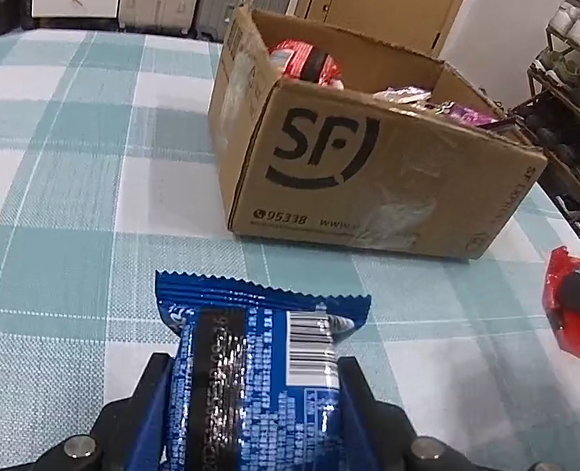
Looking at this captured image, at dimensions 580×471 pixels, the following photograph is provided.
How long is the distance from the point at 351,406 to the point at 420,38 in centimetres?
271.7

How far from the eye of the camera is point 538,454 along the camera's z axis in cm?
21.3

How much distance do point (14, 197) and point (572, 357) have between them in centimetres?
43.4

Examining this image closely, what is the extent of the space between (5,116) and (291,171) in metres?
0.248

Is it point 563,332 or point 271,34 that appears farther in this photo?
point 271,34

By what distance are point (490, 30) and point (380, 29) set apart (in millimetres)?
666

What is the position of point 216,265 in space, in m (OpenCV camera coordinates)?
(-0.043, 0.017, 0.246)

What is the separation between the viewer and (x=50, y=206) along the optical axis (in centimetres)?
23.7

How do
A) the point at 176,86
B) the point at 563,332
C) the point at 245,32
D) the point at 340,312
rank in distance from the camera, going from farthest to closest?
the point at 176,86 > the point at 245,32 > the point at 563,332 > the point at 340,312

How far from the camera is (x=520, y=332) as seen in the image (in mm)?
287

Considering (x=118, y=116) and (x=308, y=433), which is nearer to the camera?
(x=308, y=433)

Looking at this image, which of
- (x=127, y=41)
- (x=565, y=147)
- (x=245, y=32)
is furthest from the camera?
(x=565, y=147)

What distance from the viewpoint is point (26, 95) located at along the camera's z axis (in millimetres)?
315

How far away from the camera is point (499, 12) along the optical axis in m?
2.015

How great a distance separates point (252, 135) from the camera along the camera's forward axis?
0.216 metres

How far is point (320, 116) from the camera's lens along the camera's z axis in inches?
8.20

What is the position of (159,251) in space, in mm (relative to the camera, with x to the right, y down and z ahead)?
(-76, 9, 240)

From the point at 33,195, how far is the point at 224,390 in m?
0.207

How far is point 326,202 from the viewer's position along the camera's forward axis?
25.0cm

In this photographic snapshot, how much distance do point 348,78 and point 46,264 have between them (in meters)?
0.282

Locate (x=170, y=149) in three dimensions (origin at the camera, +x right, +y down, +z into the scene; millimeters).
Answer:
(-90, -66, 312)

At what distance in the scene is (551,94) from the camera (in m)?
1.597

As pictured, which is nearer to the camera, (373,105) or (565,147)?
(373,105)
